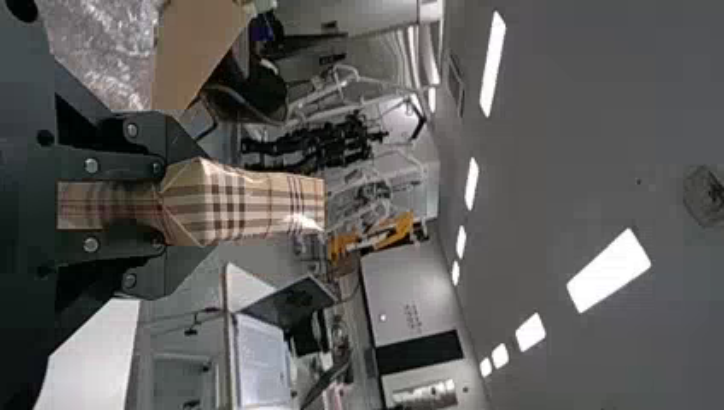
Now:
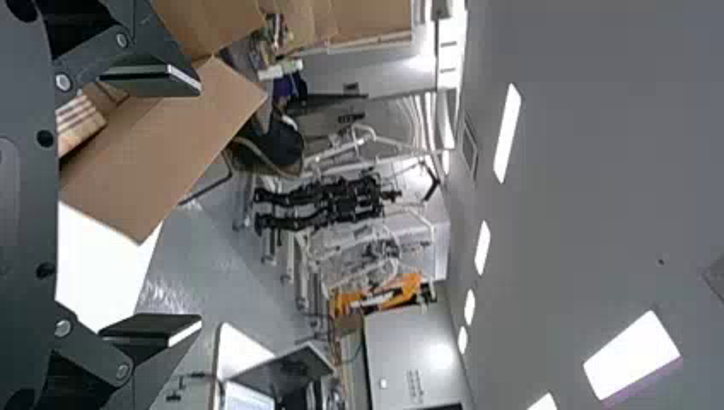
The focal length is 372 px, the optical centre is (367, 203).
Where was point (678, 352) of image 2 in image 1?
[650, 262]
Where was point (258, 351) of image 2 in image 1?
[263, 286]
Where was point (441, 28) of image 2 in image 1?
out of view
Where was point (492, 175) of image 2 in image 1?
[479, 110]
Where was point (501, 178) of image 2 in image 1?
[487, 113]
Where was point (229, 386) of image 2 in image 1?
[240, 317]
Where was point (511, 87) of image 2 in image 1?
[495, 16]
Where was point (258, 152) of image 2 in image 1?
[241, 100]
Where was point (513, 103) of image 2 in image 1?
[497, 33]
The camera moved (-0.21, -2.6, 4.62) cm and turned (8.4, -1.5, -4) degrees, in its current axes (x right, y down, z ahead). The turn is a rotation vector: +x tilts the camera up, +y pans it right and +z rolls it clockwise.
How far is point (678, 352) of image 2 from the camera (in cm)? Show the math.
Match in image 1: (650, 262)
Lens distortion: small
Without the rotation = (650, 262) rotated by (-8.4, 1.5, 4) degrees = (670, 343)
Shift in y = 343 − 352 = -9 px, too small to triangulate
Depth by eye ≈ 207.5 cm
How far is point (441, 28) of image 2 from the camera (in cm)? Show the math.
Match in image 1: out of view, so can't triangulate
Depth by eye ≈ 440.2 cm
